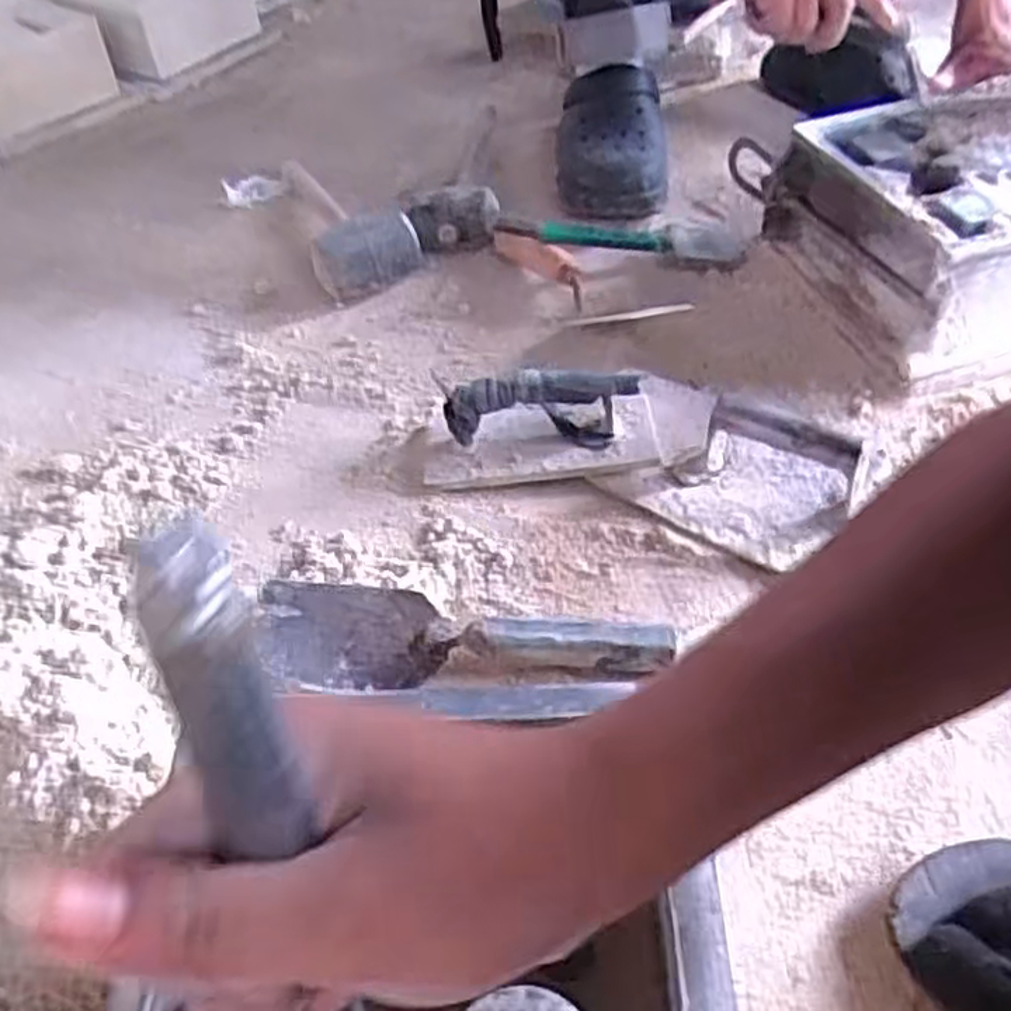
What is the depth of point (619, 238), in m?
0.906
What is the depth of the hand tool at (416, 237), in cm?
93.8
